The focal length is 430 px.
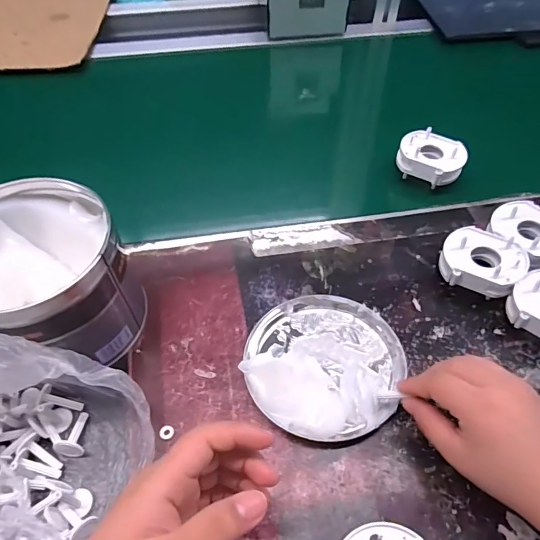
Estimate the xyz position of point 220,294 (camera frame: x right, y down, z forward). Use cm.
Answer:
(-4.6, 2.6, 40.2)

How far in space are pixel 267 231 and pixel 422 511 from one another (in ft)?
0.954

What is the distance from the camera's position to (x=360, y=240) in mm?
446

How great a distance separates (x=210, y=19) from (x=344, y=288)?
0.674 m

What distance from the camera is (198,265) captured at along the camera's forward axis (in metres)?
0.426

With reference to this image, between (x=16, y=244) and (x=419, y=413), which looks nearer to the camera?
(x=419, y=413)

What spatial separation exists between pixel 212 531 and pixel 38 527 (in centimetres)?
14.8

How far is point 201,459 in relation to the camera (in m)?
0.210

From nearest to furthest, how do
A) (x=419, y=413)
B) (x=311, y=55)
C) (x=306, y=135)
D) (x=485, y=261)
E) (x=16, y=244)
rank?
(x=419, y=413) < (x=16, y=244) < (x=485, y=261) < (x=311, y=55) < (x=306, y=135)

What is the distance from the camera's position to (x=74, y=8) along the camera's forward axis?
31.40 inches

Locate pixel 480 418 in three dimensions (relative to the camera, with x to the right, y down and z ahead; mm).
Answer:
(129, 92, 253)

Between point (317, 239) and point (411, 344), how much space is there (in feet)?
0.476

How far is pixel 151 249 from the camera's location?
1.457ft

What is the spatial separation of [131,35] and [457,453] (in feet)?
2.653

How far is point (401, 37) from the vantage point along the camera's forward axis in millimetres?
782

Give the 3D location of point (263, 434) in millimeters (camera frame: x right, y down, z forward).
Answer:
(-3, 90, 224)

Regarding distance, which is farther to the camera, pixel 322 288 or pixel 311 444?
pixel 322 288

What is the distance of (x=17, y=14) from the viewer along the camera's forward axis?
769 mm

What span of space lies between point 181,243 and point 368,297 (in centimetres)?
19.7

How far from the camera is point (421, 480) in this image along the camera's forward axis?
29.3cm

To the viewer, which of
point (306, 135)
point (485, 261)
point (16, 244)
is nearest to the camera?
point (16, 244)

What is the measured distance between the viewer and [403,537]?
0.235 m
